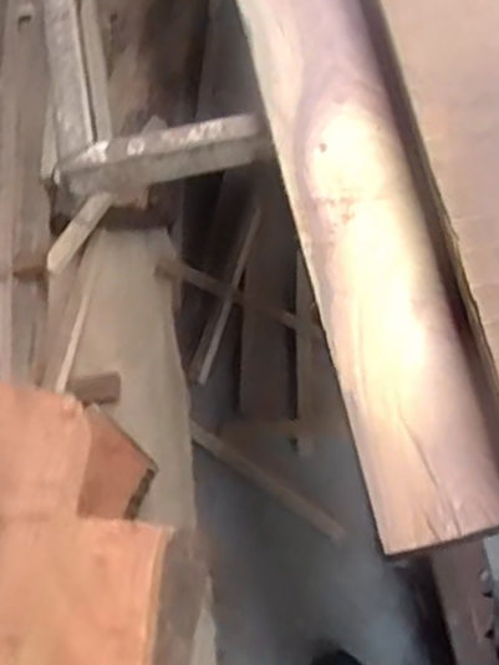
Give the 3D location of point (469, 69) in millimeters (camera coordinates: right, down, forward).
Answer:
(273, -326, 919)

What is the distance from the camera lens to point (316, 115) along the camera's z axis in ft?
3.275

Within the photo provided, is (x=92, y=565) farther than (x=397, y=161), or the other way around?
(x=92, y=565)

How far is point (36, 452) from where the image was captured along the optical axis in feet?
3.015

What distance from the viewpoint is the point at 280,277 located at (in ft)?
5.290

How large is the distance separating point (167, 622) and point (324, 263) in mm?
481

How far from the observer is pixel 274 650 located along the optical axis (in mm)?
1485

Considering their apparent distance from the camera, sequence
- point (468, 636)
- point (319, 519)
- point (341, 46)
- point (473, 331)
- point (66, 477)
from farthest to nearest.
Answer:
point (319, 519), point (468, 636), point (341, 46), point (66, 477), point (473, 331)

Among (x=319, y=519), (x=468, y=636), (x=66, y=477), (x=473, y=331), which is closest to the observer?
(x=473, y=331)

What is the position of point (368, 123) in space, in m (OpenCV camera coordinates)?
(0.155, -0.270, 0.986)

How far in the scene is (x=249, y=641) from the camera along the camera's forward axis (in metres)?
1.484

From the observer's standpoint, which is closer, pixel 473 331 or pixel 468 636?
pixel 473 331

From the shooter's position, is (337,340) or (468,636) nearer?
(337,340)

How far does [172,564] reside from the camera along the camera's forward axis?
3.547ft

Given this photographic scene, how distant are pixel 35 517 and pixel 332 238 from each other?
0.432m

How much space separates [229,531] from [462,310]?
84.5cm

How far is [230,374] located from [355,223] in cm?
74.6

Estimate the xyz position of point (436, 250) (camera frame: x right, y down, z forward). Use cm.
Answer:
(21.9, -9.4, 89.9)

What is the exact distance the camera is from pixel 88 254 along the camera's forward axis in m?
1.559

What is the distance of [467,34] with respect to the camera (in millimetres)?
939

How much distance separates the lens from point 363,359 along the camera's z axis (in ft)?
2.754

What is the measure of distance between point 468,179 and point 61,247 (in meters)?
0.897

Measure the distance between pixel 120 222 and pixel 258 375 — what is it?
0.411 metres
